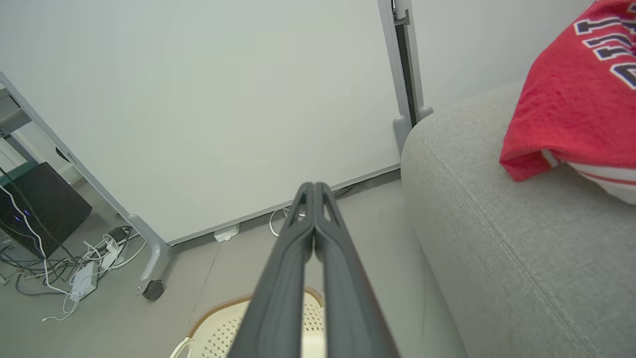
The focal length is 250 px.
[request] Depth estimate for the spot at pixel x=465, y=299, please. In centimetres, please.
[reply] About 27.6 centimetres
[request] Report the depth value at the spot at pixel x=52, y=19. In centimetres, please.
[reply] About 52.7 centimetres
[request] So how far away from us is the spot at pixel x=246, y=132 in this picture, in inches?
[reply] About 28.1 inches
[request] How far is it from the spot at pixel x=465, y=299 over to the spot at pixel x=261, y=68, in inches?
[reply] About 24.9 inches
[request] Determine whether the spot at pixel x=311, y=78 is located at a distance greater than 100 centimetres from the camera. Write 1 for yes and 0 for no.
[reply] 0
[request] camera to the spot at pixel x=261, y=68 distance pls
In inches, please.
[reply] About 24.6 inches
